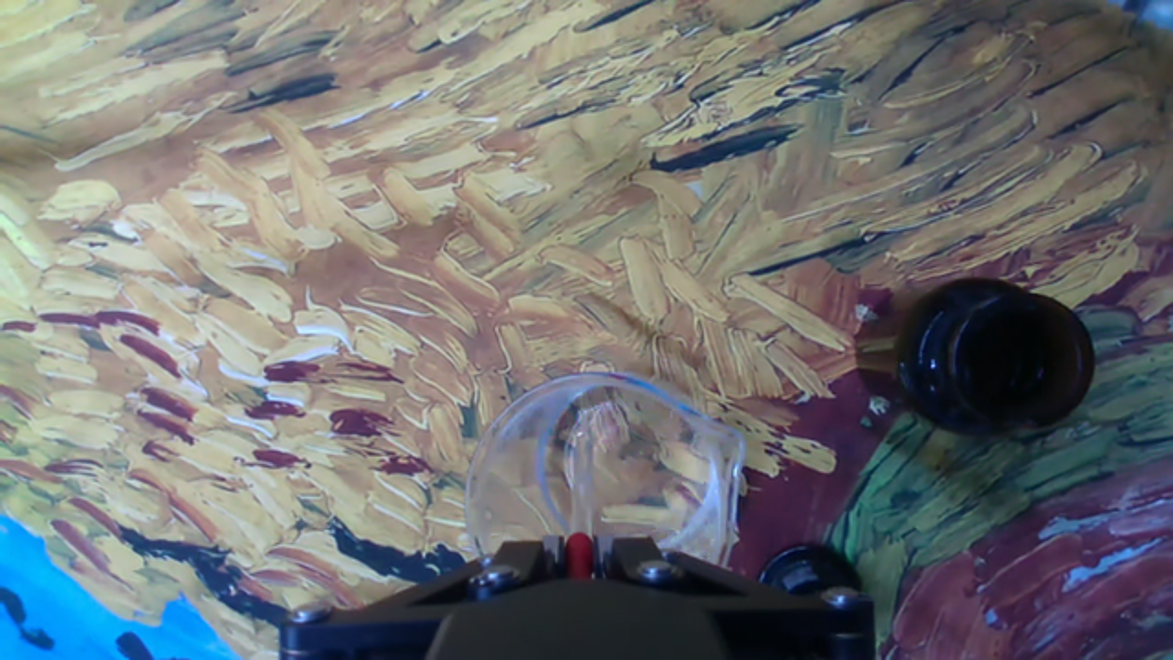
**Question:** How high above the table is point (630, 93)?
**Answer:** ~0.0 cm

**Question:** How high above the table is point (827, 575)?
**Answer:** ~1.8 cm

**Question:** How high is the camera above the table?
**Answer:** ~36.5 cm

